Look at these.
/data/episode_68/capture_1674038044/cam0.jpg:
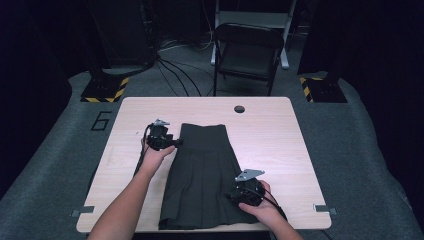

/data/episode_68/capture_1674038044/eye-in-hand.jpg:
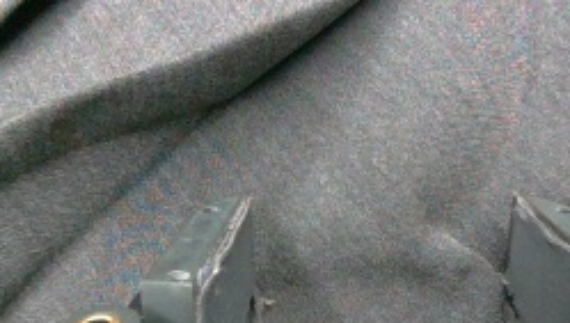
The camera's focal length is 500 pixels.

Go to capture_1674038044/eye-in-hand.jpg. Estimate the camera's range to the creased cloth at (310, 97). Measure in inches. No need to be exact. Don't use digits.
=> five inches
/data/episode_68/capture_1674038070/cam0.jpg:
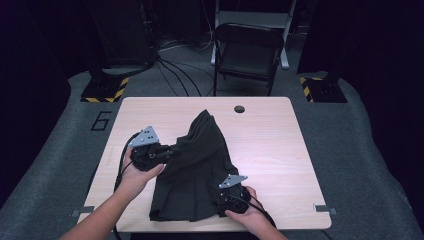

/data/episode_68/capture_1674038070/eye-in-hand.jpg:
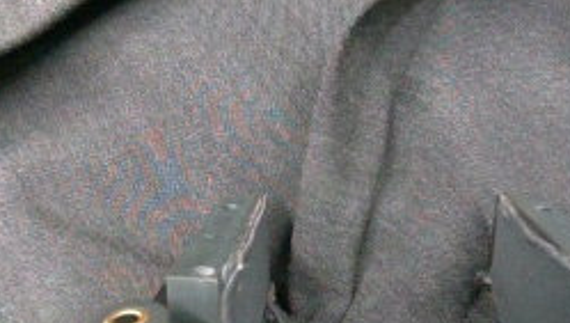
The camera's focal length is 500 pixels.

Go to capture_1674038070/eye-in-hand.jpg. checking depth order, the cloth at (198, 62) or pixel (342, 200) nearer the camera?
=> pixel (342, 200)
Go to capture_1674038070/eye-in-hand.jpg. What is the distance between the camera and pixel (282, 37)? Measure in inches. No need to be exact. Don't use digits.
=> six inches
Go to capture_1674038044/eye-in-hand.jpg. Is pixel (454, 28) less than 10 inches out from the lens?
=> yes
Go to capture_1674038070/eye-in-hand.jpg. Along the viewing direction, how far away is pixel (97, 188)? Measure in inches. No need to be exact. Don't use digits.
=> five inches
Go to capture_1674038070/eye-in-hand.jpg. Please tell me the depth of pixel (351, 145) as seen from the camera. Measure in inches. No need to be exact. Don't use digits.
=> five inches
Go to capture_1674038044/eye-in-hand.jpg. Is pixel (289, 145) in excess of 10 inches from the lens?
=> no
